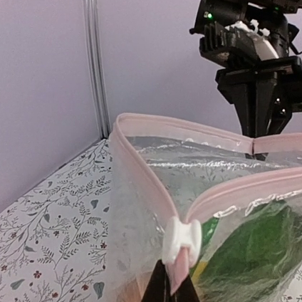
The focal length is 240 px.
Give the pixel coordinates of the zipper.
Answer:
[147, 181]

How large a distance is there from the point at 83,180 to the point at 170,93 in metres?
0.350

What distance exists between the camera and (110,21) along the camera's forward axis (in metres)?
0.680

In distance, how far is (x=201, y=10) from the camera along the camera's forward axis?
10.07 inches

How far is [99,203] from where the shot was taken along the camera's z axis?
55.2 cm

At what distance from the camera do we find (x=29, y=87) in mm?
576

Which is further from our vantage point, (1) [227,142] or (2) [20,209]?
(2) [20,209]

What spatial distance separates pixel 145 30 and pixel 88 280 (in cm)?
63.9

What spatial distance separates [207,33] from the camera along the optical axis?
17.9cm

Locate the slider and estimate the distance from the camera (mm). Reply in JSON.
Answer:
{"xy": [180, 238], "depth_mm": 79}

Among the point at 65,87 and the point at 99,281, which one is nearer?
the point at 99,281

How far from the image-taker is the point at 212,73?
616 millimetres

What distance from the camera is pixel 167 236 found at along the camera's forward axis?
81 millimetres

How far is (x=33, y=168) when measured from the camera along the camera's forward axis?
0.636m

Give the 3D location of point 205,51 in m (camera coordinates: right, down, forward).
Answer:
(0.044, -0.082, 0.186)

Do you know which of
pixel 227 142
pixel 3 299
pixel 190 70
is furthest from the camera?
pixel 190 70

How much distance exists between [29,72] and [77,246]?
44.5 centimetres

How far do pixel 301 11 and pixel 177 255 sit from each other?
2.010 feet

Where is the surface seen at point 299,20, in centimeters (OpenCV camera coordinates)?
(34.7, -31.1, 44.2)
